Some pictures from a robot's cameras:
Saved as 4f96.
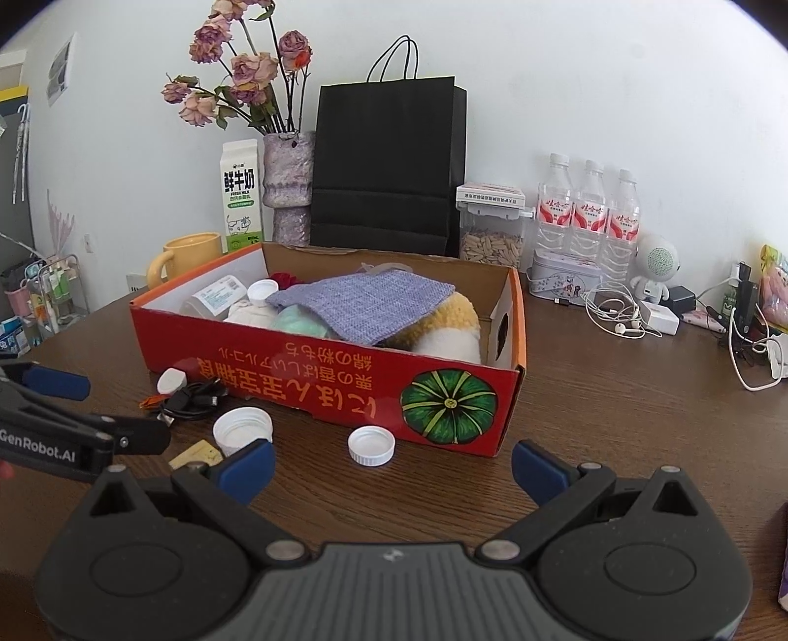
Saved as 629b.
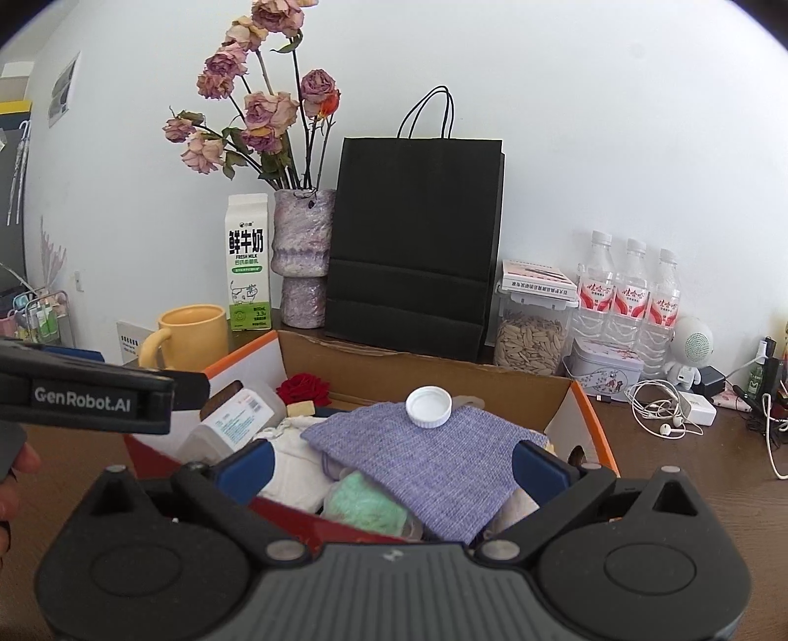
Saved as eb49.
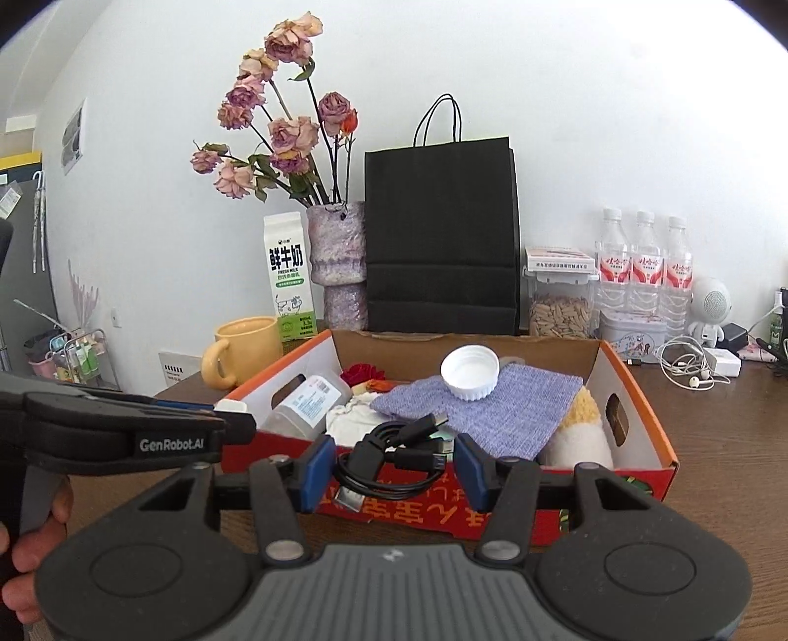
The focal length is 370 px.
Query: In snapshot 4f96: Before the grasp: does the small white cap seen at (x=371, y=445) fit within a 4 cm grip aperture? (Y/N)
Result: Y
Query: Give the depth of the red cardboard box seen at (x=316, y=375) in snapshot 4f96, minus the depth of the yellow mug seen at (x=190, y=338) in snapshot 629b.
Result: -15.9 cm
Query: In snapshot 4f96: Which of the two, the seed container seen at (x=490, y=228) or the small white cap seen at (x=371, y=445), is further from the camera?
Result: the seed container
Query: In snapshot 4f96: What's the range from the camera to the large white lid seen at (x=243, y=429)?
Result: 22.8 cm
